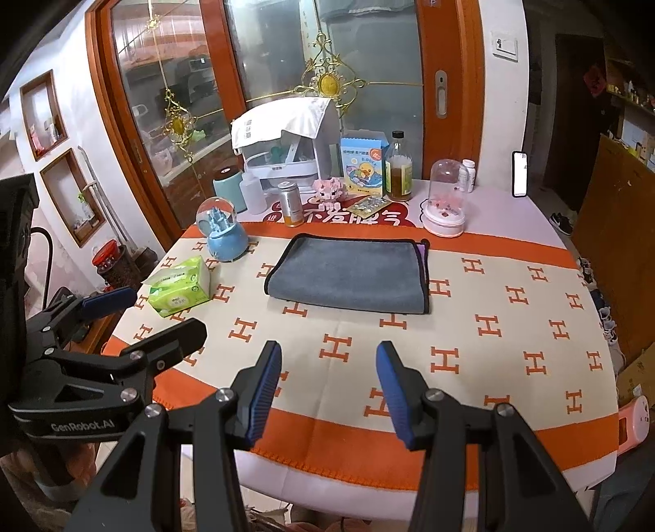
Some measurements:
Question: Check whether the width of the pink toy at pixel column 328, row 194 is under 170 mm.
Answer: yes

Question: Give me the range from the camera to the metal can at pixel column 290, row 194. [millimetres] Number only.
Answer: 574

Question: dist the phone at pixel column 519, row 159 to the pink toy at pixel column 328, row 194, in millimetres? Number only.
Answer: 655

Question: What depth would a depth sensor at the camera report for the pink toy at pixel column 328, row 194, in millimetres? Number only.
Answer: 641

